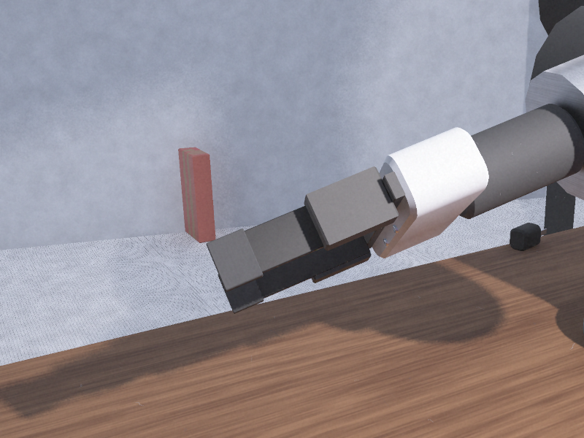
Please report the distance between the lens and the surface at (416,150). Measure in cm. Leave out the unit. 37.8
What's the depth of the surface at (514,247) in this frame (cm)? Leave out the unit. 87.5
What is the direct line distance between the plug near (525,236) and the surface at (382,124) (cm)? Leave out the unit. 214.8
